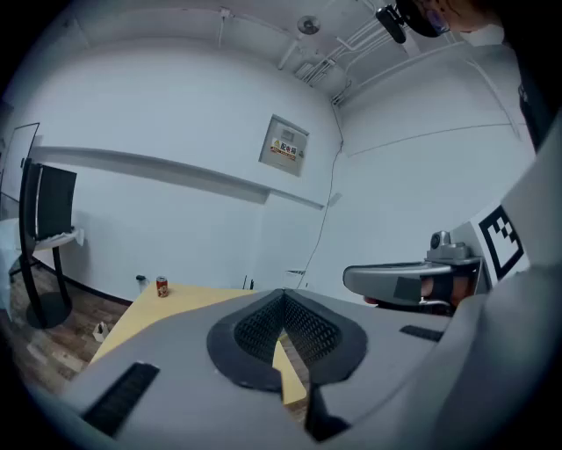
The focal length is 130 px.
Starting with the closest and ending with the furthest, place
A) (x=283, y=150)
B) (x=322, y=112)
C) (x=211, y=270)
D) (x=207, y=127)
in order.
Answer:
(x=207, y=127), (x=211, y=270), (x=283, y=150), (x=322, y=112)

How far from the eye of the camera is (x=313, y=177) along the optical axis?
55.45 inches

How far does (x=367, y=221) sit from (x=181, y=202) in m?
1.68

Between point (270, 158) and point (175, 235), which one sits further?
point (270, 158)

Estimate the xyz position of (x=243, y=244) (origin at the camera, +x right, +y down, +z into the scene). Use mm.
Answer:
(-382, 209, 1267)

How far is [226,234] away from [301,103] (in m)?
1.73

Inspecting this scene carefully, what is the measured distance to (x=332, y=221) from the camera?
1458 mm

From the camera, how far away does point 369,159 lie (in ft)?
3.82

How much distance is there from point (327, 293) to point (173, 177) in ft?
6.17

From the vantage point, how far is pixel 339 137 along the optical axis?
1.56 metres

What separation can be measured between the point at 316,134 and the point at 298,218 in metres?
1.05

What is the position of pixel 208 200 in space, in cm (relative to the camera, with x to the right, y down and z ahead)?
(-66.6, -20.6, 109.6)

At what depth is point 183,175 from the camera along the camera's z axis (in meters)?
0.97

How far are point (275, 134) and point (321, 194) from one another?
0.82m

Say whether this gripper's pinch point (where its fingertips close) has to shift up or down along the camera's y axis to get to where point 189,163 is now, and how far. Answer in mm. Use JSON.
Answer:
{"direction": "up", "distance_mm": 532}

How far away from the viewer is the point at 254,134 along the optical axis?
1079 mm

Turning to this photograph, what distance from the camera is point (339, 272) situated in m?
1.24

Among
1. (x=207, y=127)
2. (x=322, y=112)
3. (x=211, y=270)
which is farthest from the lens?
(x=322, y=112)

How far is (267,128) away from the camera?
3.700ft

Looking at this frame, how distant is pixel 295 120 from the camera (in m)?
1.25

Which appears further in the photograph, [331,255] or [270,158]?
[331,255]

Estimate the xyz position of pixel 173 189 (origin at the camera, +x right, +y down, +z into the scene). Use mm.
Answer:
(-946, -298, 942)

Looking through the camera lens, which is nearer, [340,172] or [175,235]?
[175,235]

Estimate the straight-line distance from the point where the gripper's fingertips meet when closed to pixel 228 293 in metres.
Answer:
0.69

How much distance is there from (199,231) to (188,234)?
10.5 cm

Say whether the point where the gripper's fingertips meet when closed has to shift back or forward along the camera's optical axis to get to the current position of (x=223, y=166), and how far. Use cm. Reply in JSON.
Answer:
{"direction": "forward", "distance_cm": 88.2}

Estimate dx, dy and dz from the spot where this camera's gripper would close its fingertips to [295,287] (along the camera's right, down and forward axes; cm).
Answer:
(13.8, 66.6, 128.2)
